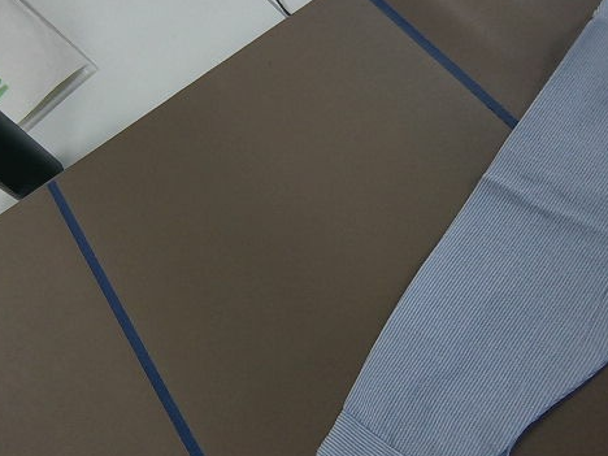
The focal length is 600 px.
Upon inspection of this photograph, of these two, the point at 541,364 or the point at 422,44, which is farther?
the point at 422,44

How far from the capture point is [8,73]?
840 millimetres

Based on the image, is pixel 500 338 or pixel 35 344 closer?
pixel 500 338

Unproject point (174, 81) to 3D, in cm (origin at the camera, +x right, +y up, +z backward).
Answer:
(-17.1, 19.4, -79.4)

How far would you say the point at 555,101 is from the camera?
56.1 cm

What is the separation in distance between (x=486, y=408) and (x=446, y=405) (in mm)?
30

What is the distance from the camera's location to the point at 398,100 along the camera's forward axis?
599 mm

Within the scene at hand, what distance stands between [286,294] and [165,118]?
0.243 metres

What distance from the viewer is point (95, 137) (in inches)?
30.77

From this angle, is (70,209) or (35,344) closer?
(35,344)

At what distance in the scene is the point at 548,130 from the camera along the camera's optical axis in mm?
553

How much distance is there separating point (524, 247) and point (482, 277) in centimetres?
4.5

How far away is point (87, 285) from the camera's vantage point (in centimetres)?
58.5

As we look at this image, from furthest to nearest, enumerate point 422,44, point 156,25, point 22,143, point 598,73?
1. point 156,25
2. point 22,143
3. point 422,44
4. point 598,73

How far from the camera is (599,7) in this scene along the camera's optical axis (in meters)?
0.584

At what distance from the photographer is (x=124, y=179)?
62.5cm

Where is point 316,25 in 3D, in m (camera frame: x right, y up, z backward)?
(0.013, 0.221, -0.655)

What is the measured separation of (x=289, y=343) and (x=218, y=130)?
0.237 m

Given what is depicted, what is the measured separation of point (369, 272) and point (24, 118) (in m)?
0.542

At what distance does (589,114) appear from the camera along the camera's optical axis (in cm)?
55.2

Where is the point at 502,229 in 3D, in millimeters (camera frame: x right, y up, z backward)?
(172, -1, -528)

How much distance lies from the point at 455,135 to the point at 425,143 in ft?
0.094

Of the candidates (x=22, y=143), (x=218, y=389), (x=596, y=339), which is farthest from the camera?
(x=22, y=143)
